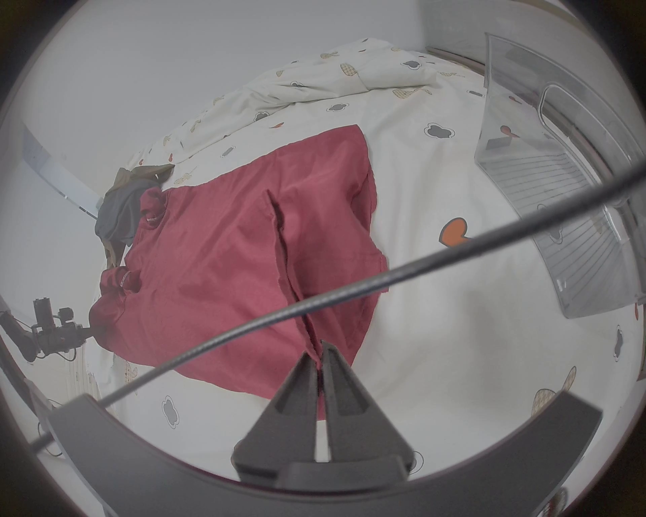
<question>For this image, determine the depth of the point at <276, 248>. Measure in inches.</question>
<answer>6.5</answer>
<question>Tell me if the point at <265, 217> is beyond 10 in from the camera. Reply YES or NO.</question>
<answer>NO</answer>
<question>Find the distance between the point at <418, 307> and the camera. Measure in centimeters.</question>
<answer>11.9</answer>
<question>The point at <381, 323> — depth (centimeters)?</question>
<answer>12.3</answer>
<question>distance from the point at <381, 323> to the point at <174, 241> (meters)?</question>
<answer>0.336</answer>
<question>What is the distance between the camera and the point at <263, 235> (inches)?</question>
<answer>7.1</answer>
